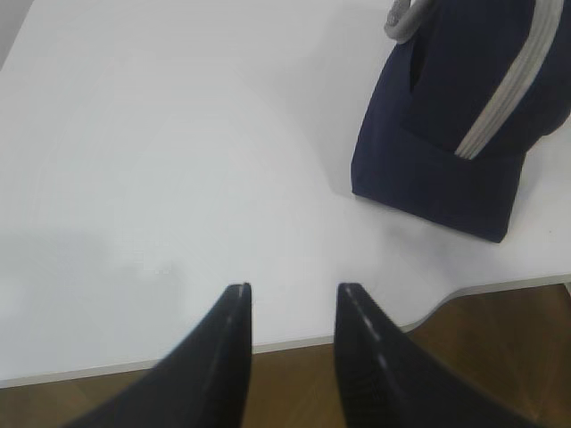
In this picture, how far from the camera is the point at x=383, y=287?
I'd estimate 0.35 meters.

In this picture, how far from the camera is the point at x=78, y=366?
I'd estimate 0.32 meters.

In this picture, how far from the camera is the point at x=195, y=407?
I'd estimate 0.07 meters.

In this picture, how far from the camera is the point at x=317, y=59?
I'd estimate 0.54 meters.

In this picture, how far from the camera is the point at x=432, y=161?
I'd estimate 0.32 meters.

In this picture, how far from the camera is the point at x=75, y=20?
I'd estimate 0.61 meters.

